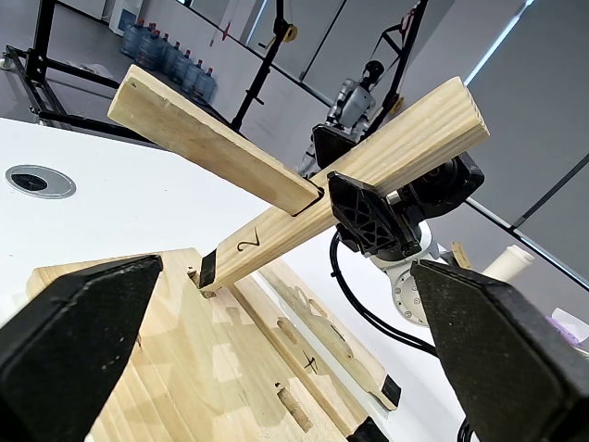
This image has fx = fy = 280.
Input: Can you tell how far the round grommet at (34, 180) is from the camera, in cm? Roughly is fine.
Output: 30cm
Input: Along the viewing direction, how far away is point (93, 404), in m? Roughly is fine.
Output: 0.06m
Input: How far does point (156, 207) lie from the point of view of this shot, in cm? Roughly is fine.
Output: 38cm
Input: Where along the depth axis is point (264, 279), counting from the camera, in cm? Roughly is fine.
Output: 38cm
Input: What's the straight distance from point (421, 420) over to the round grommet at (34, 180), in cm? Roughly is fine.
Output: 52cm
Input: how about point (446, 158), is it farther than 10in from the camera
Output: no
